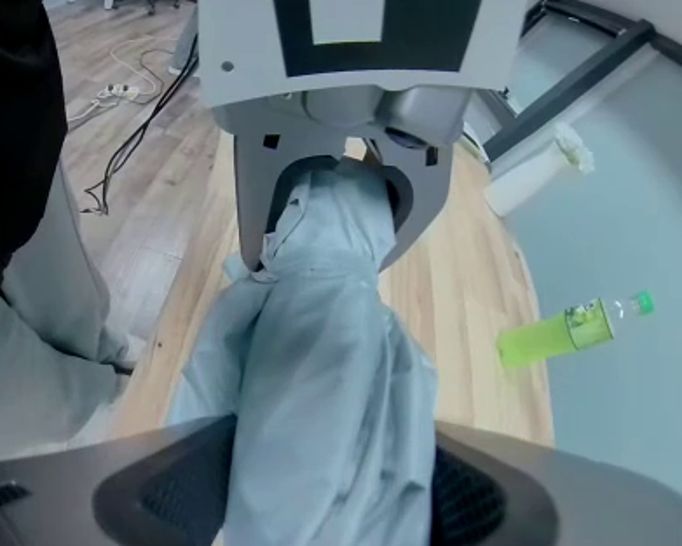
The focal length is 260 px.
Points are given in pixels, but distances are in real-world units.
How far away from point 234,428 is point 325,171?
0.131 meters

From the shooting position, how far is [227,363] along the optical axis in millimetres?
105

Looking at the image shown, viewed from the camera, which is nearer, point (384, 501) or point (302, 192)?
point (384, 501)

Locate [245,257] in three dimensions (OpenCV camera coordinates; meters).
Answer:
(-0.056, -0.010, 0.147)

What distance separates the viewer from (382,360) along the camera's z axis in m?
0.097

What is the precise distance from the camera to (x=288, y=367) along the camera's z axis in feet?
0.300

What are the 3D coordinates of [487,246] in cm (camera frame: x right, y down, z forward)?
(31.2, -5.8, 52.3)

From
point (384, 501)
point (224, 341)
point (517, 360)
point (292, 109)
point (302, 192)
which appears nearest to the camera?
point (384, 501)

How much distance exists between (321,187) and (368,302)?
66mm

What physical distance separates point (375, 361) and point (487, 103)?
75.69 inches

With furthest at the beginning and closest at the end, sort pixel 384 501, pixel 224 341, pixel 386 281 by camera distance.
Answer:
pixel 386 281 > pixel 224 341 > pixel 384 501

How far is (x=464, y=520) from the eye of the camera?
60 millimetres

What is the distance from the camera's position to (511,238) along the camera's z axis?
26.22 inches

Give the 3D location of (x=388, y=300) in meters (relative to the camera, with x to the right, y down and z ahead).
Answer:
(0.053, 0.031, 0.290)

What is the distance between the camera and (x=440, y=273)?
1.225ft

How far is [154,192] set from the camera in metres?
0.884

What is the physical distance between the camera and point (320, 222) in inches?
5.34

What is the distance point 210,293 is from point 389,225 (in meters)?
0.144

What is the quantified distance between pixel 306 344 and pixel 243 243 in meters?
0.074

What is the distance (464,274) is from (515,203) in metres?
0.383

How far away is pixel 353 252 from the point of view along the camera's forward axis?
13.1 centimetres

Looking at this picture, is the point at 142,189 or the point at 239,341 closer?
the point at 239,341

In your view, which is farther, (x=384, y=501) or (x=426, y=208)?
(x=426, y=208)
